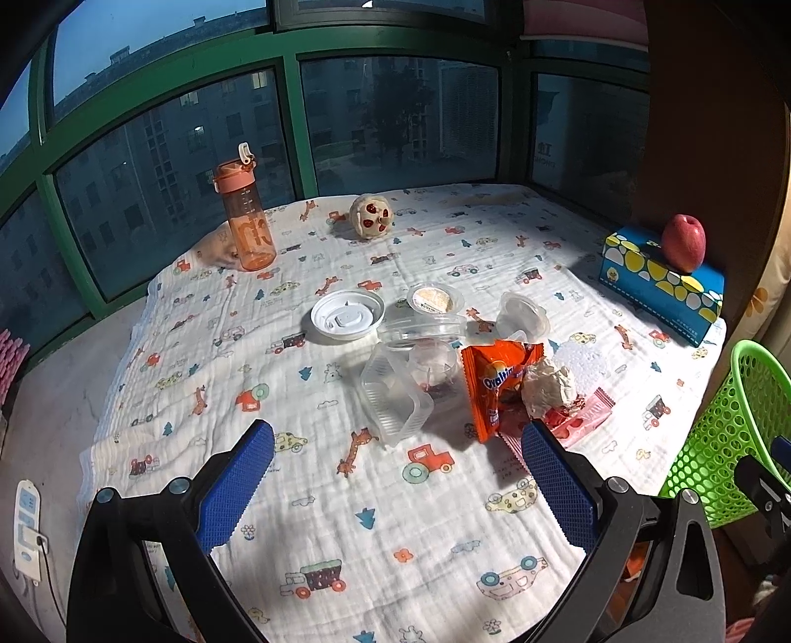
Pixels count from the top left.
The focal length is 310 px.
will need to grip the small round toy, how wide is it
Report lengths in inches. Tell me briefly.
I'd put it at 3.1 inches.

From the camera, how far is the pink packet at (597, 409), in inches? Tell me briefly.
It's roughly 9.4 inches from the lens.

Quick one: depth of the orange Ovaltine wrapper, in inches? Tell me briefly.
It's 8.7 inches away.

